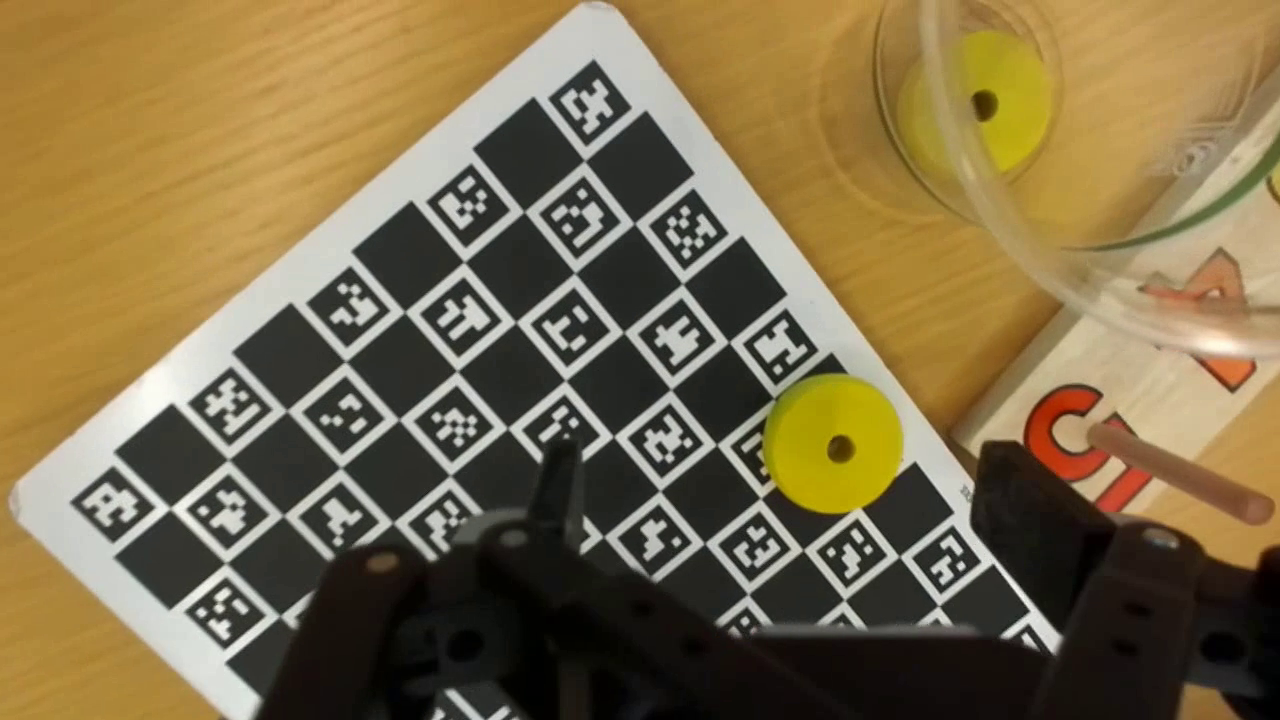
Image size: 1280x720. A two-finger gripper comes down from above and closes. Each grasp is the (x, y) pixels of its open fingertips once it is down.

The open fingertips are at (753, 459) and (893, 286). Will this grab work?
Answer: No

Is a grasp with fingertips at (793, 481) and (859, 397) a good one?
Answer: No

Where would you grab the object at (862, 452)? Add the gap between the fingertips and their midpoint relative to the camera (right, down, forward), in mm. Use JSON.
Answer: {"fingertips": [[758, 523], [896, 353]], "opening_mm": 59, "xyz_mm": [50, 20, 199]}

